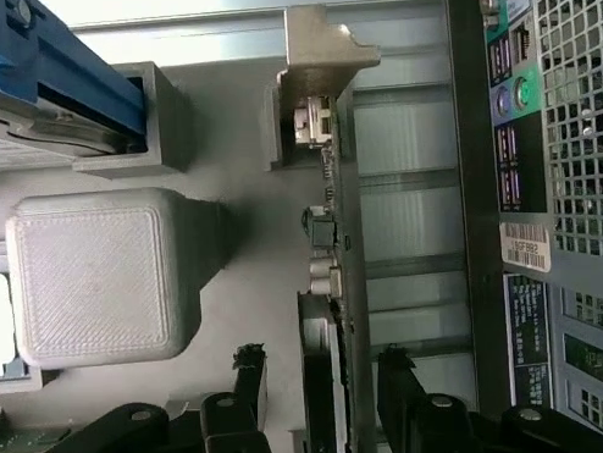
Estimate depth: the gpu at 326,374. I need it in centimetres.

14.4

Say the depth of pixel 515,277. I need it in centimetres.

21.0

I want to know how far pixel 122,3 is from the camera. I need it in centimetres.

21.5

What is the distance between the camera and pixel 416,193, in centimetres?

22.1

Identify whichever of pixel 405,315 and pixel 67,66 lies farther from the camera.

pixel 405,315

